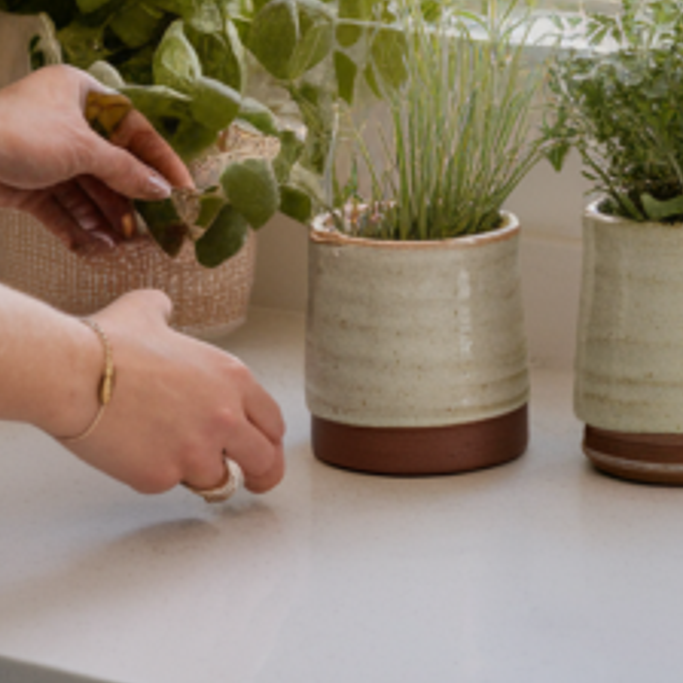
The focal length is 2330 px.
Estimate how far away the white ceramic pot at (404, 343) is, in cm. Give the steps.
Endpoints: (417, 240), (417, 475)
Physical span ≈ 13.1 cm
Span in the image = 475 - 240 = 235 px
Distance from the camera = focal length * physical span / span in the image = 2330 * 13.1 / 235 = 129.9 cm
